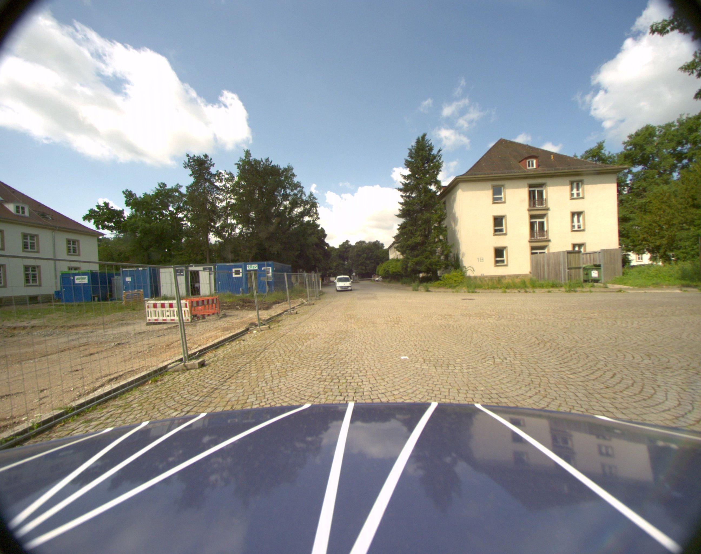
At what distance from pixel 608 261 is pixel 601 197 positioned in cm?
1468

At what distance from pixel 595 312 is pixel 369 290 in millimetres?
18874

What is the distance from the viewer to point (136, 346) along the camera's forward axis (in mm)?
8329

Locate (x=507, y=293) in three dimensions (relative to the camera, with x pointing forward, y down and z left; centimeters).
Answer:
(1798, 97, -1137)

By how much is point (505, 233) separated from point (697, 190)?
16.6 metres

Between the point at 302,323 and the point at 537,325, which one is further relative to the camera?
the point at 302,323

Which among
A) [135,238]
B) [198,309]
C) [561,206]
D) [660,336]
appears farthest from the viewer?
[135,238]

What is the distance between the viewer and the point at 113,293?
74.7ft

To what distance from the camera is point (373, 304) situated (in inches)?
530

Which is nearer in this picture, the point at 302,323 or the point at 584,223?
the point at 302,323

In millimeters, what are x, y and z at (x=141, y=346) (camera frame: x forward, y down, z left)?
(8229, 2239, 7024)

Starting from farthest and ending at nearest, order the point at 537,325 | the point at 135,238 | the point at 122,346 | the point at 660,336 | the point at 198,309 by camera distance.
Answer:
1. the point at 135,238
2. the point at 198,309
3. the point at 122,346
4. the point at 537,325
5. the point at 660,336

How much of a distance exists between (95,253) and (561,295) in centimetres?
5406

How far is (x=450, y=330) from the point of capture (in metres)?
6.94

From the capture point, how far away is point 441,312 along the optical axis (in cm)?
993

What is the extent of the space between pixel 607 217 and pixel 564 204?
484 centimetres

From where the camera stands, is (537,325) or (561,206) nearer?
(537,325)

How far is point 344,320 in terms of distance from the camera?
31.7ft

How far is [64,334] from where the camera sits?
1067cm

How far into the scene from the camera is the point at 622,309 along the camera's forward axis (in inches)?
358

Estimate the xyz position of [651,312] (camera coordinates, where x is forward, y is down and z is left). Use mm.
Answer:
(8358, 1111, -10188)

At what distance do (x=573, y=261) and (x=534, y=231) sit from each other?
14795 millimetres

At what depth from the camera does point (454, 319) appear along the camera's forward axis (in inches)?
337
